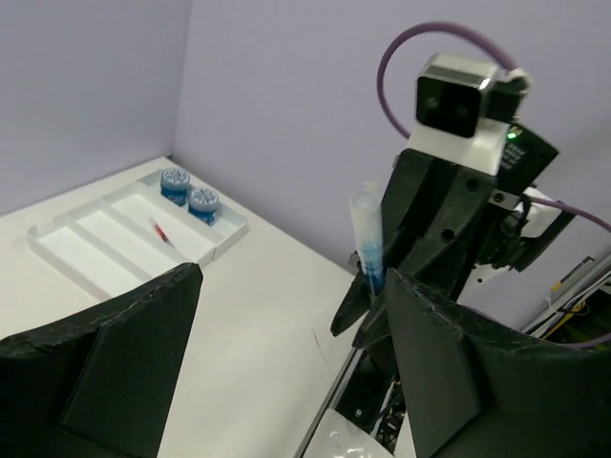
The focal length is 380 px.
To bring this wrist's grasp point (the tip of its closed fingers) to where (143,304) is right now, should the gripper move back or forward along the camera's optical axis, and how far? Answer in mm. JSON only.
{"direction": "back", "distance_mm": 49}

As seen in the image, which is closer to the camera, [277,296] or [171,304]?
[171,304]

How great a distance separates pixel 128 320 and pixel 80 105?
2.651ft

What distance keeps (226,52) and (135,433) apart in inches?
35.38

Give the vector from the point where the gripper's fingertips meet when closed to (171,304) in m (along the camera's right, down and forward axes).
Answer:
(-0.037, 0.007, -0.030)

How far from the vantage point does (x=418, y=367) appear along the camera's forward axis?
0.337ft

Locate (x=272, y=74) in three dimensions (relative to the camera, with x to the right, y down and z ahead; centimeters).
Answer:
(-7.3, -34.8, 82.6)

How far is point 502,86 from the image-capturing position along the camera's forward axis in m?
0.21

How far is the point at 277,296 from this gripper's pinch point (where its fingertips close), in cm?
64.9

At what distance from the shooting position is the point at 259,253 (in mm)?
866

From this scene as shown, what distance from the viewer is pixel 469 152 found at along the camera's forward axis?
0.23 meters

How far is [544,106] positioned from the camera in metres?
0.62

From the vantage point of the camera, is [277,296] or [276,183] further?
[276,183]

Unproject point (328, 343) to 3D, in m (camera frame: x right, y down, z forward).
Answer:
(0.046, 0.218, 0.734)

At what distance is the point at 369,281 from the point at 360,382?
0.54 metres

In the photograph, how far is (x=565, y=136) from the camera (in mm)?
624

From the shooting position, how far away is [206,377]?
60.4 centimetres

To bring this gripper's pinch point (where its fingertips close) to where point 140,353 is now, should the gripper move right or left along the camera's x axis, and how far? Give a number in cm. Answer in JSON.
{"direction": "left", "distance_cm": 3.7}

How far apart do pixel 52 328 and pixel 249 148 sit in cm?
89.3

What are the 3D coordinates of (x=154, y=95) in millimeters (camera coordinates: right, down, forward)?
(-362, -327, 891)

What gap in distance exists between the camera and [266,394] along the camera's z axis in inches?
24.26

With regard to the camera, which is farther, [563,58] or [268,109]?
[268,109]

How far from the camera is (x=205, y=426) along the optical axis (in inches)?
21.59

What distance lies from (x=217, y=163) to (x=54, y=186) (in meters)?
0.38

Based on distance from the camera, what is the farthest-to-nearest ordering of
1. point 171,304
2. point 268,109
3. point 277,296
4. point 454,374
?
1. point 268,109
2. point 277,296
3. point 171,304
4. point 454,374

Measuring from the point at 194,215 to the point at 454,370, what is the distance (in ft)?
2.67

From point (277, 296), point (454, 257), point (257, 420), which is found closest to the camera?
point (454, 257)
